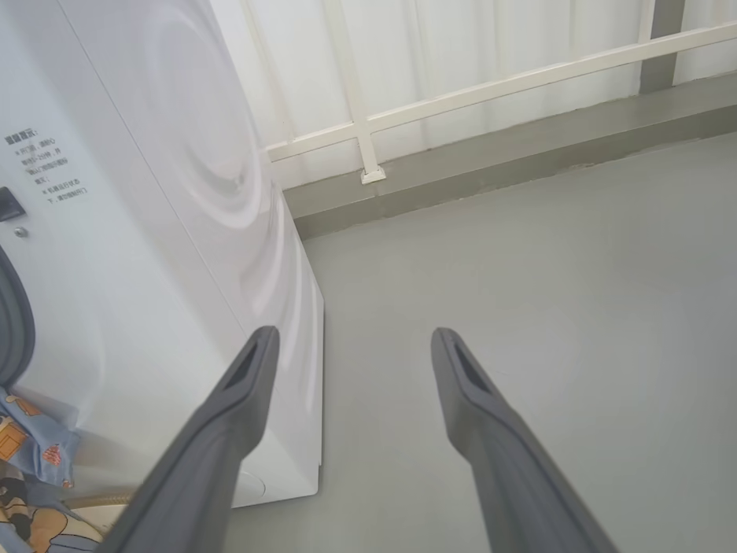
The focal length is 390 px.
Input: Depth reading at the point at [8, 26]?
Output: ~19.6cm.
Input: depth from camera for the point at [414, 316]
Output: ~77.5cm.
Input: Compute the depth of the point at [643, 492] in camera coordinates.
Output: ~43.3cm.
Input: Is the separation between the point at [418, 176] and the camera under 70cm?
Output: No.
